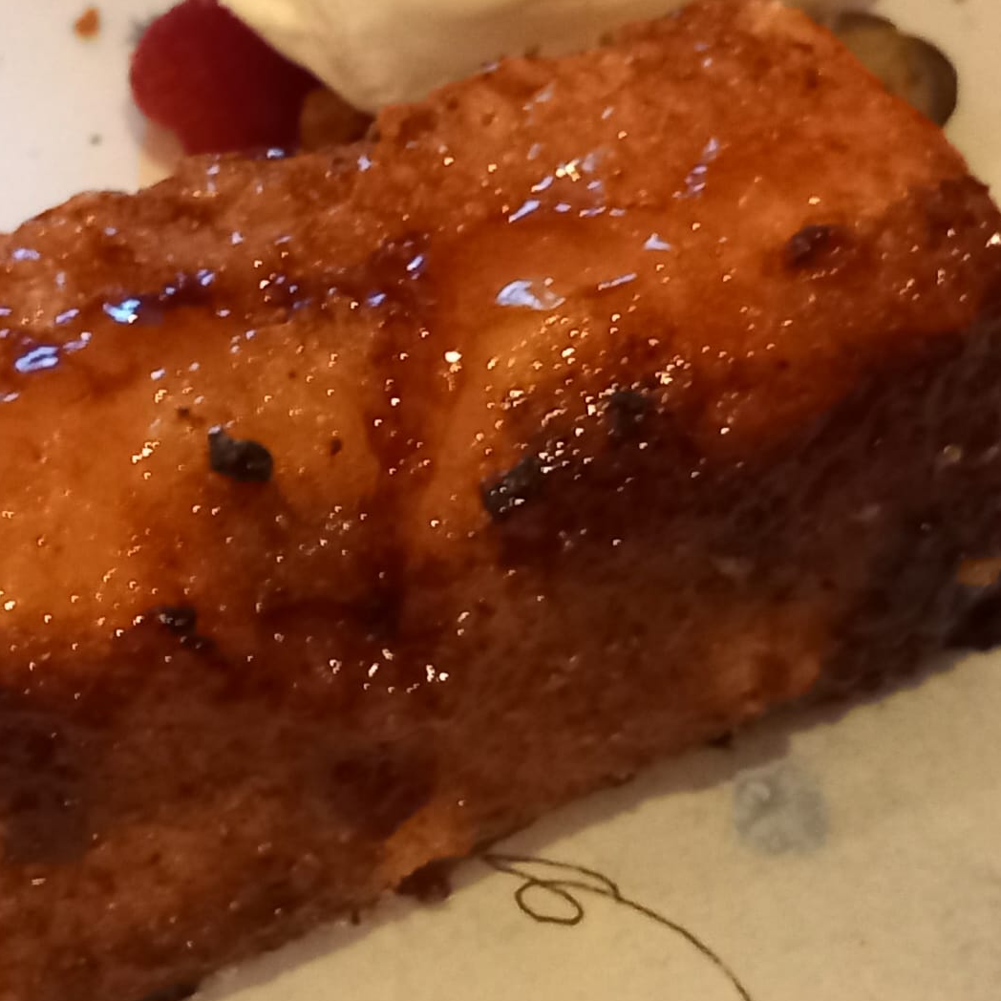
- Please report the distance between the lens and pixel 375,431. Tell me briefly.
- Roughly 179mm.
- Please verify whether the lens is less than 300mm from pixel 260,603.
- yep
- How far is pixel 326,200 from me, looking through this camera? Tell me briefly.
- Roughly 189mm from the viewpoint.
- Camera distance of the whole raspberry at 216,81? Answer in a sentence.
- The depth is 235mm.
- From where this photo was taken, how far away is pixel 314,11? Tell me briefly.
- Somewhere near 225mm.
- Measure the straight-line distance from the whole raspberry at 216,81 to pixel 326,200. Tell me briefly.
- 51mm or so.
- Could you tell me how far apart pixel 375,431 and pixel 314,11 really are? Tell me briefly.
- Around 60mm, point to point.
